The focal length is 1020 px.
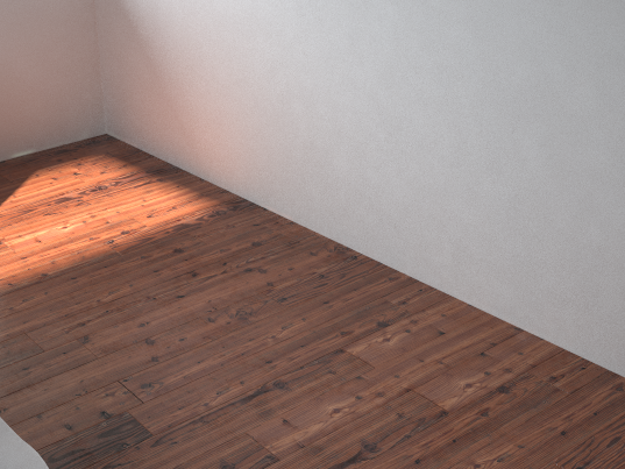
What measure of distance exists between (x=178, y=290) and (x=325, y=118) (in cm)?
72

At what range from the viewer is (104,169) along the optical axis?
4.23m

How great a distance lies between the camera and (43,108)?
14.5 feet

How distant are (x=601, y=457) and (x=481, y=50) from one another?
1017mm

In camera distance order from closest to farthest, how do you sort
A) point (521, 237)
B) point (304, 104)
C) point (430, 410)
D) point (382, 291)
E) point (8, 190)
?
point (430, 410), point (521, 237), point (382, 291), point (304, 104), point (8, 190)

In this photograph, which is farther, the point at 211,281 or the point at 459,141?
the point at 211,281

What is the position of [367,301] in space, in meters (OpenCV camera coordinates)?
(0.16, 0.19, 3.11)

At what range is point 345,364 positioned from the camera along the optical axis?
280cm

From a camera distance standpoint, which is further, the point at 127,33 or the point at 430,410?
the point at 127,33

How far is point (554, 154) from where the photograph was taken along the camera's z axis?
264 centimetres

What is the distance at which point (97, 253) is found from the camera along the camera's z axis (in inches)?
137

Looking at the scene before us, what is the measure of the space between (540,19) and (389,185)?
84 cm

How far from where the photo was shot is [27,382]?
109 inches

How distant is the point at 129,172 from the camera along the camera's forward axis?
4181 mm

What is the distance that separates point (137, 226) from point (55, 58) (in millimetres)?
1132

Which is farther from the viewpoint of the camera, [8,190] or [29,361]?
[8,190]

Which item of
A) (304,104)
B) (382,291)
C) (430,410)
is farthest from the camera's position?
(304,104)

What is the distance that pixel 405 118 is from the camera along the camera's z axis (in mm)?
3036

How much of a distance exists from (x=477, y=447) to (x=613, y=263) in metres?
0.56

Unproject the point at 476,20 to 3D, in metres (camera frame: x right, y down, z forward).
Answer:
(0.44, -0.57, 2.69)

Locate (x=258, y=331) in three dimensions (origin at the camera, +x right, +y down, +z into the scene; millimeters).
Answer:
(-152, 262, 2977)

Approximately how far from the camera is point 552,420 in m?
2.55

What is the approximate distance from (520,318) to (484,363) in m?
0.21
